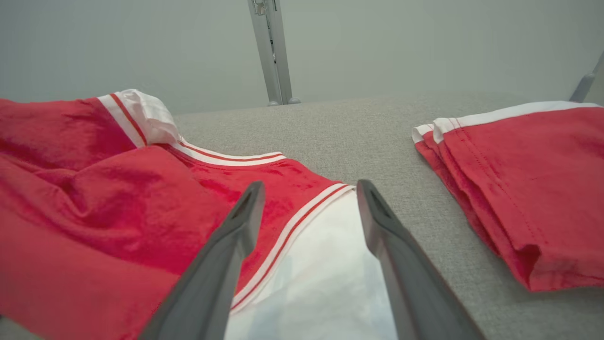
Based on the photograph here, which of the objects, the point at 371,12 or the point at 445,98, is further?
the point at 371,12

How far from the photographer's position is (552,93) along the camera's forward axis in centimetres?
58.2

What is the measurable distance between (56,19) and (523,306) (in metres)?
0.91

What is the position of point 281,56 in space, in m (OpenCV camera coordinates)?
(-0.049, -0.282, 0.567)

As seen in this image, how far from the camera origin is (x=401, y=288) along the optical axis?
0.213 feet

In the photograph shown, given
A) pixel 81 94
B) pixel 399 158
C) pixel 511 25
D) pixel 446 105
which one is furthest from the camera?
pixel 81 94

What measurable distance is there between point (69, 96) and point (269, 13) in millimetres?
621

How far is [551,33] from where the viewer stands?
49.9 cm

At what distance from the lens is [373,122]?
0.938ft

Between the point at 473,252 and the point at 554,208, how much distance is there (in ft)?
0.17

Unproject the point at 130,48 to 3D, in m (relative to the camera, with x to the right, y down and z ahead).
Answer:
(-0.418, -0.300, 0.546)

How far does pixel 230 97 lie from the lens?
2.069 ft

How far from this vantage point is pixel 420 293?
0.06m

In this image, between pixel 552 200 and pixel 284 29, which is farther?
pixel 284 29

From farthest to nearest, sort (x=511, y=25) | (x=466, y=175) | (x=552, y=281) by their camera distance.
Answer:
(x=511, y=25), (x=466, y=175), (x=552, y=281)

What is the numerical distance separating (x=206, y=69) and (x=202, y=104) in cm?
10.2

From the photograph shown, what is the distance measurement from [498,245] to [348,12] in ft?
1.78

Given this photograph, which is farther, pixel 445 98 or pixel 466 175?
pixel 445 98

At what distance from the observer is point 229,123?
0.32 metres

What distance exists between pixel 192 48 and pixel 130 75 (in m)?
0.20

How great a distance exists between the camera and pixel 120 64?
573 mm

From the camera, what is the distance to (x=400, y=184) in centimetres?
19.9

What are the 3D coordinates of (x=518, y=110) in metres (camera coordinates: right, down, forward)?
(0.183, -0.051, 0.189)
